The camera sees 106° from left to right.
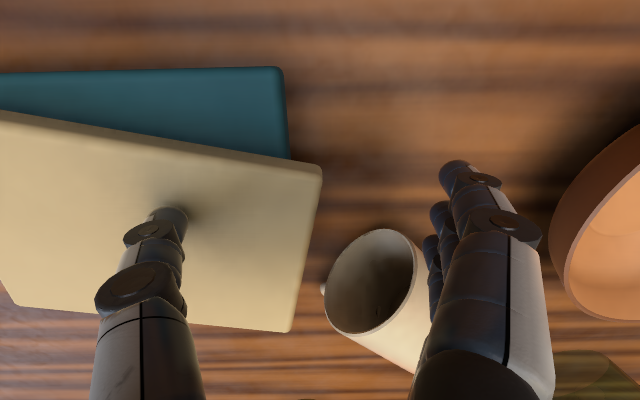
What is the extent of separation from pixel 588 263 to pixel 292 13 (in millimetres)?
327

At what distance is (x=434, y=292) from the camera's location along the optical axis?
0.111 m

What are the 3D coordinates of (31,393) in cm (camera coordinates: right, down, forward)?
(-42.7, 28.6, 36.1)

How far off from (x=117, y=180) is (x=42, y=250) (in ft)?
0.260

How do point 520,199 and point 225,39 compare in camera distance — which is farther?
point 520,199

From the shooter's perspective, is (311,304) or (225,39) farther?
(311,304)

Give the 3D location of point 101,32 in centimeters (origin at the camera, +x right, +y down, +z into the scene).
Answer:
(-13.5, -10.3, 15.0)

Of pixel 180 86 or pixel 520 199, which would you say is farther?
pixel 520 199

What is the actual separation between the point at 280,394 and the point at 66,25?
0.471 m

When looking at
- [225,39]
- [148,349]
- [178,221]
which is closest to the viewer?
[148,349]

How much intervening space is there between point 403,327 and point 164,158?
0.170m

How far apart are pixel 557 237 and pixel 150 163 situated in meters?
0.277

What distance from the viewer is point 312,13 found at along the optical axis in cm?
14.7

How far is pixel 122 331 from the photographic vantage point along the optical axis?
6.6 centimetres

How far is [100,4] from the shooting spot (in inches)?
5.66

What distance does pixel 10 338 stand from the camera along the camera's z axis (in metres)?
0.297

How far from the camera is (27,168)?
0.407ft

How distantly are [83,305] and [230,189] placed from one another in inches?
5.97

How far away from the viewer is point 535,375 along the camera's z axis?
0.037 meters

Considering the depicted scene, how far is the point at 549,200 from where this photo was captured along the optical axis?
0.700ft

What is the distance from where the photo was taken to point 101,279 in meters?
0.162

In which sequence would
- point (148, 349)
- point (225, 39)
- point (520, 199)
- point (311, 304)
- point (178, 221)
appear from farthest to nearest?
point (311, 304) → point (520, 199) → point (225, 39) → point (178, 221) → point (148, 349)

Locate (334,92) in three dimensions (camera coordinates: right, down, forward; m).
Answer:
(0.010, -0.074, 0.169)
